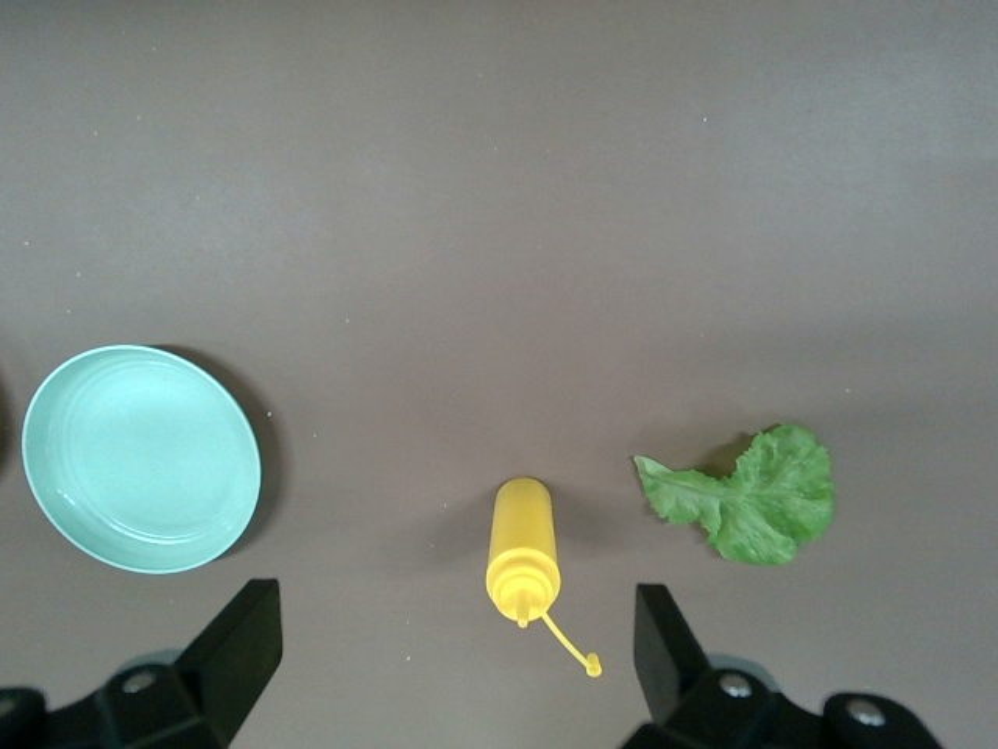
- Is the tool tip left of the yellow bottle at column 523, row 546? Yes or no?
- Yes
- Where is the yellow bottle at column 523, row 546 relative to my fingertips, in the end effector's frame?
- Right: 2.6 cm; down: 7.4 cm; forward: 21.5 cm
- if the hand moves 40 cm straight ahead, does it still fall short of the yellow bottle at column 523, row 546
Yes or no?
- No
